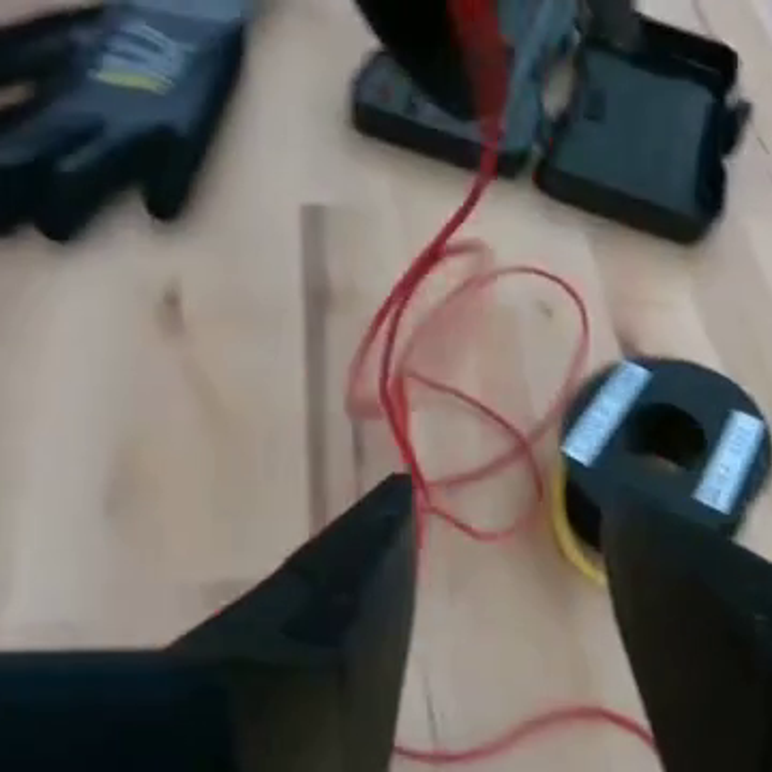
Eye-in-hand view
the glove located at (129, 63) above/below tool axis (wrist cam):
Up by 8.4 cm
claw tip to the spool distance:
14.3 cm
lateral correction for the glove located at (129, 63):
Left
